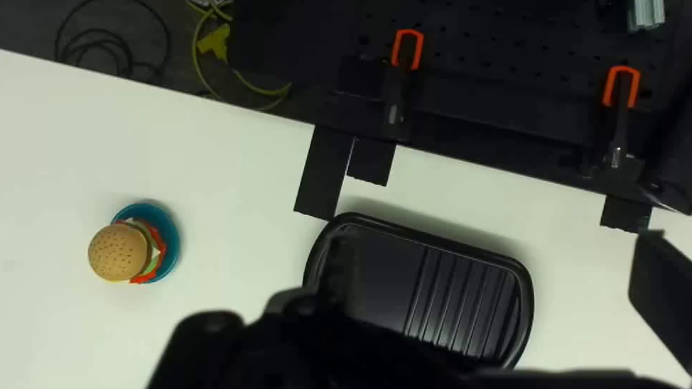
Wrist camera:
From this vantage point, how far off is the black tray near (463, 300) (cm)? A rough figure will do. Format: JSON -> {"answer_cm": 59}
Pixel (374, 57) is how far from the camera (cm)? A rough figure will do. Format: JSON -> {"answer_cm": 57}
Do you think pixel (42, 260) or pixel (585, 358) is closer to the camera? Format: JSON -> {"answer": "pixel (585, 358)"}
What depth does the camera see pixel (505, 304) at (cm)? A rough figure will do. Format: JSON -> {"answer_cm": 58}
